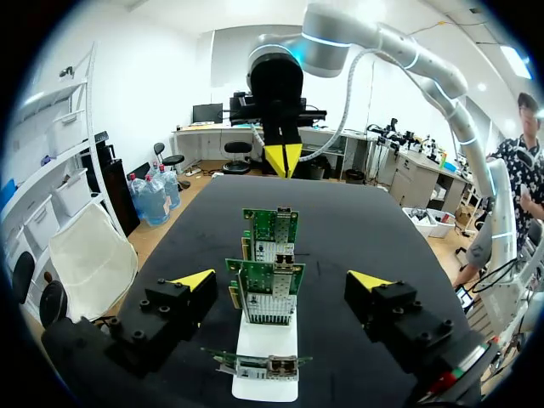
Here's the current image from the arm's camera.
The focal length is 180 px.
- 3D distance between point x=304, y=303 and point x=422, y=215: 7 feet.
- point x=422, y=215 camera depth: 5 feet.
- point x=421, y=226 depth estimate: 5 feet.
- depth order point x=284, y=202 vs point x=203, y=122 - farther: Point x=203, y=122.
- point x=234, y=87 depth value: 8 feet.
